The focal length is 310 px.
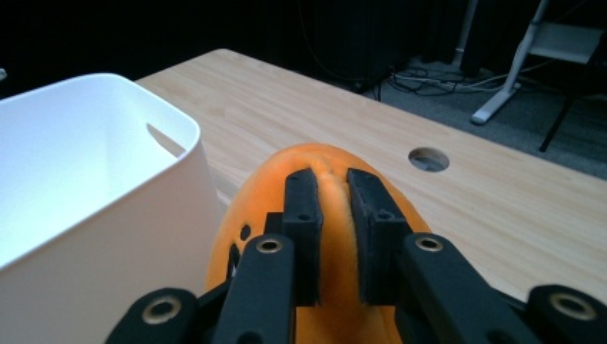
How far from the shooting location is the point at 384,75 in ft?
6.097

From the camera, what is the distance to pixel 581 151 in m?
1.358

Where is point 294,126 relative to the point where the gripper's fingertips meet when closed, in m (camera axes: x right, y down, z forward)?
(-0.022, -0.073, 0.352)

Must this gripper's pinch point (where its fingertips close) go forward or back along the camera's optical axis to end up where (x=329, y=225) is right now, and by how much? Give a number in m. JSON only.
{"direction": "back", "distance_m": 0.026}

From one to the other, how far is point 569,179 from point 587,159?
132.2 centimetres

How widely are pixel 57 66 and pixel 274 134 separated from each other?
1.222 m

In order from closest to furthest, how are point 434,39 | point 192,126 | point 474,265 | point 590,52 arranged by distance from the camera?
point 192,126, point 474,265, point 590,52, point 434,39

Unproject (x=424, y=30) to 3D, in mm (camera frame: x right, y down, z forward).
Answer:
(793, -919, 2022)

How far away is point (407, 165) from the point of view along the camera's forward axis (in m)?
0.386

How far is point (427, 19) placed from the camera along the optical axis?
6.476 ft

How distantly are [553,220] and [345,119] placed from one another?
277 millimetres

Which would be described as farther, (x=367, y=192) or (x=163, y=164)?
(x=163, y=164)

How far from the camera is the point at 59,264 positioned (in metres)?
0.150

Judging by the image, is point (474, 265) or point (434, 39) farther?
point (434, 39)

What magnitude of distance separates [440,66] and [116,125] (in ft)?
7.075

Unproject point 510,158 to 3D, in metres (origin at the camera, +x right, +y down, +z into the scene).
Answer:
(0.259, -0.017, 0.387)

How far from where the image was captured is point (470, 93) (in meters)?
1.777

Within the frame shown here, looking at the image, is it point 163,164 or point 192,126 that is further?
point 163,164

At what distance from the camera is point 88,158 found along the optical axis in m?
0.300

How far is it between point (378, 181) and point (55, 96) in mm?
294

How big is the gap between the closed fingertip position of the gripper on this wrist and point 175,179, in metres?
0.107

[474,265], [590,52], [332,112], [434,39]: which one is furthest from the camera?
[434,39]

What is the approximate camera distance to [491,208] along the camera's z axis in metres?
0.328

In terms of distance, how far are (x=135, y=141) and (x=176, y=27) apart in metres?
1.412

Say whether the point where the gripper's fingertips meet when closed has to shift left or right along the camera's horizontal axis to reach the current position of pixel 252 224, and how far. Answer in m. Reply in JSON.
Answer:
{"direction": "left", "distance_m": 0.028}

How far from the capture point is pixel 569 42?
1.459 m

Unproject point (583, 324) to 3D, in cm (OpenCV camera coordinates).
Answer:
(4.5, 2.4, 4.9)
